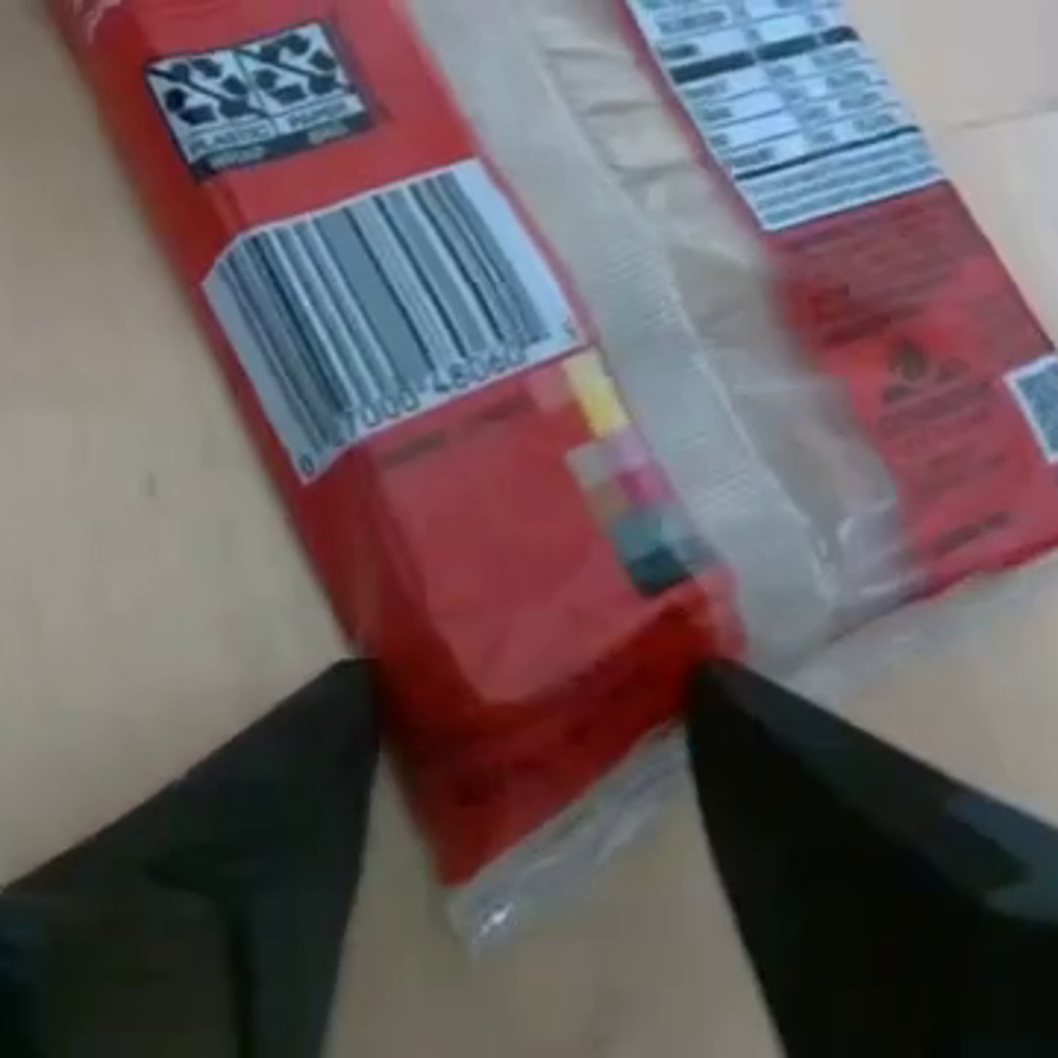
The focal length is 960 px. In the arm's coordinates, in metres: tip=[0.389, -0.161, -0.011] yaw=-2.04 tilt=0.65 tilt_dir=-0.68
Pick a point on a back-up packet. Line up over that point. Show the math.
Back-up packet: pixel (645, 368)
Spot straight below the gripper: (521, 696)
Error right in the image ≈ 0.011 m
Error up in the image ≈ 0.036 m
Image right, in the arm's axes = (cos(yaw), sin(yaw)) = (cos(-2.04), sin(-2.04)) = (-0.452, -0.892)
Image up, in the arm's axes = (-sin(yaw), cos(yaw)) = (0.892, -0.452)
Move = error right × image right + error up × image up = 0.011 × (-0.452, -0.892) + 0.036 × (0.892, -0.452) = (0.027, -0.026) m
New position = tip + move = (0.389, -0.161) + (0.027, -0.026) = (0.416, -0.187) m
Distance to move = √(0.027² + (-0.026)²) = 0.037 m
Lined up before moving (within 0.02 m)? 0.037 ≥ 0.02, so no
